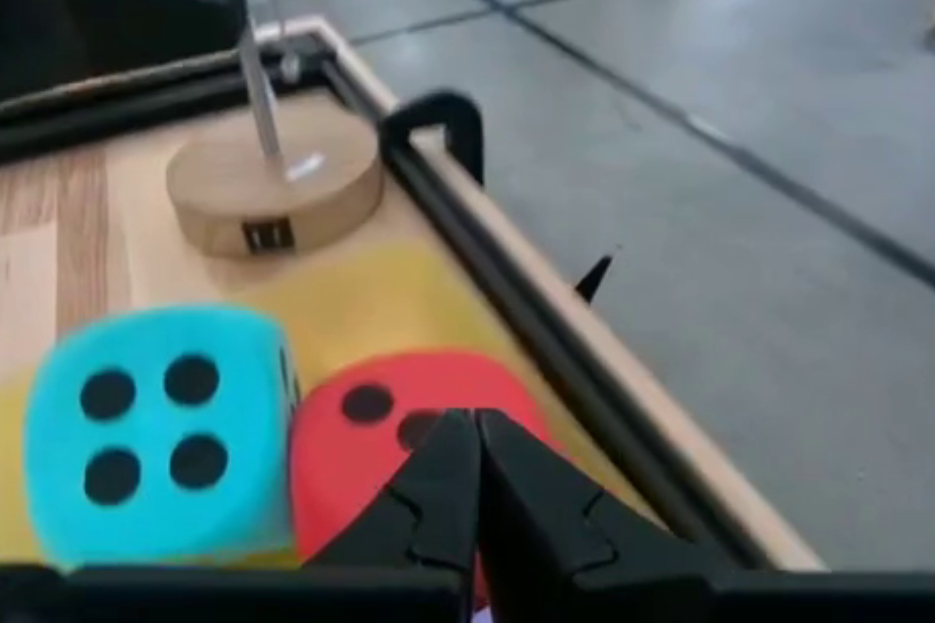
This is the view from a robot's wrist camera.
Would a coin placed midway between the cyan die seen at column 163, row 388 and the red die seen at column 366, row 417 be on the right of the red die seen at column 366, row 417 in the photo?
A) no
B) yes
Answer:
A
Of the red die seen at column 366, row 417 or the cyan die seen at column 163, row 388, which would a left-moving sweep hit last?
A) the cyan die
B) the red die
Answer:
A
